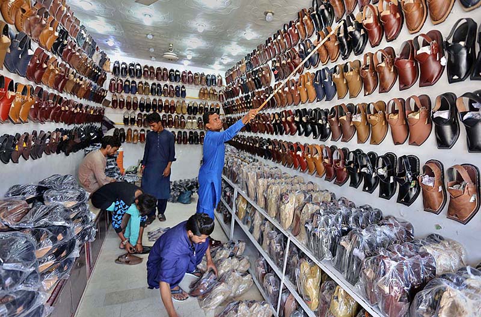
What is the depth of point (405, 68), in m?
1.706
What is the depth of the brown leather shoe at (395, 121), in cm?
176.8
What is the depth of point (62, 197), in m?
2.172
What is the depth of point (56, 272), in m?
1.791
